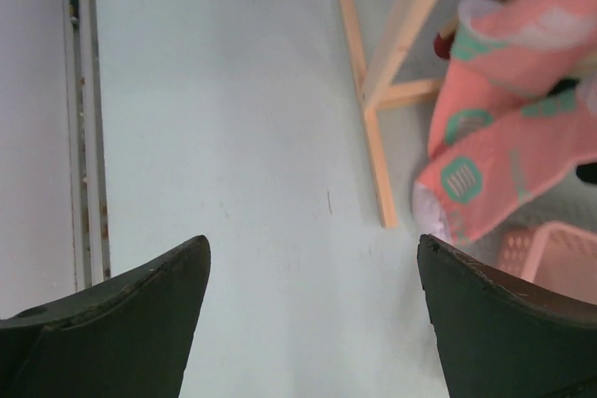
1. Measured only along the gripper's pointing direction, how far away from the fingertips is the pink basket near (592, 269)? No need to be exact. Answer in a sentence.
The approach-axis offset between the TCP and the pink basket near (592, 269) is 4 in.
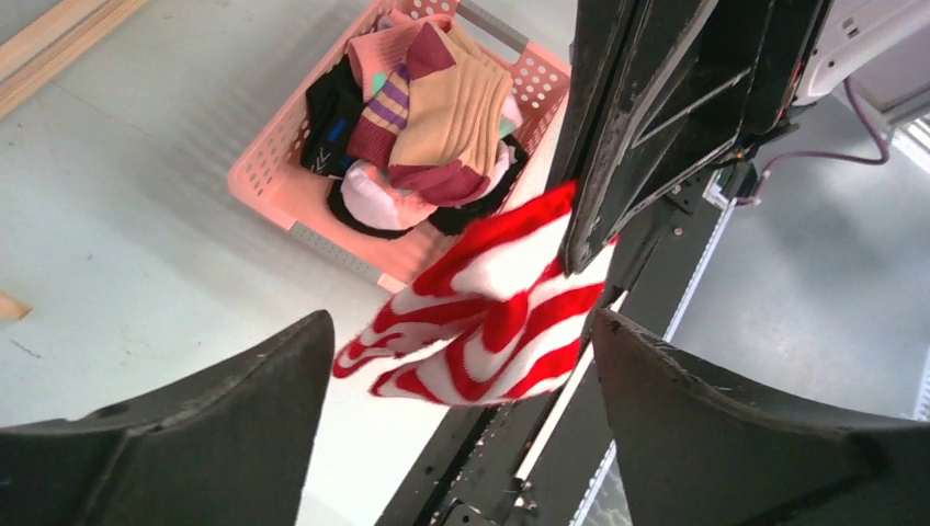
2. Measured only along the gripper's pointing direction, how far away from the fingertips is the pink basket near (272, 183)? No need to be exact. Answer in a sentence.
The approach-axis offset between the TCP and the pink basket near (272, 183) is 10 in.
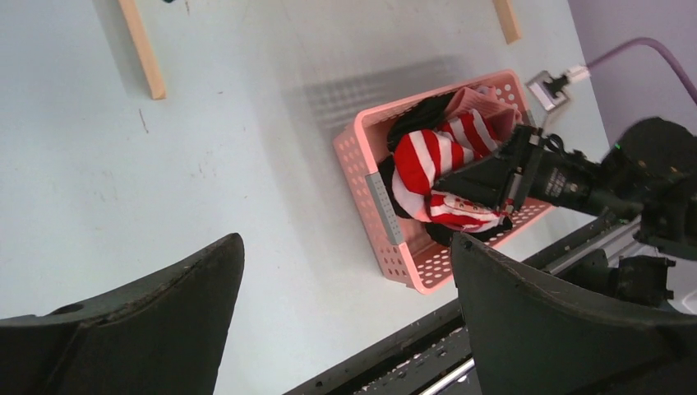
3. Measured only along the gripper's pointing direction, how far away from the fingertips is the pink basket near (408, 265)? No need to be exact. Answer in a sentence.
The approach-axis offset between the TCP and the pink basket near (408, 265) is 4 in.
